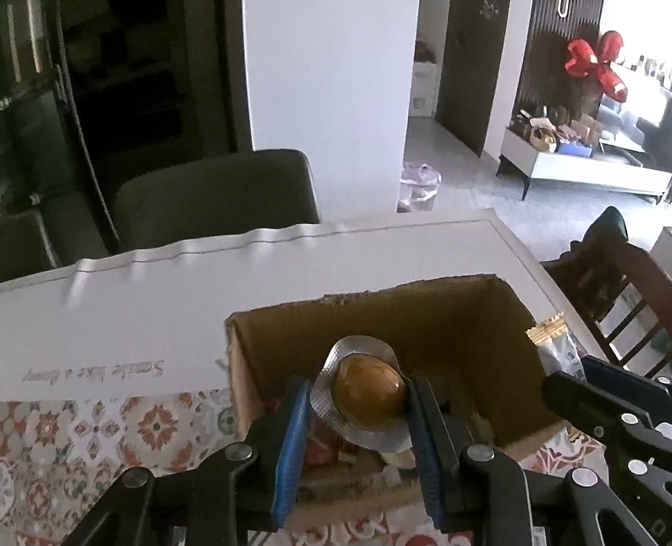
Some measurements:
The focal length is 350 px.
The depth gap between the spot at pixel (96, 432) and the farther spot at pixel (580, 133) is 159.9 centimetres.
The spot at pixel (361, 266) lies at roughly 51.9 centimetres from the camera.
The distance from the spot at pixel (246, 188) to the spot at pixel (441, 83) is 316.0 centimetres.
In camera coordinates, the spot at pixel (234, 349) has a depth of 23.7 centimetres.
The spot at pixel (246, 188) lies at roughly 58.4 centimetres from the camera.
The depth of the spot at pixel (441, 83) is 298.0 centimetres.
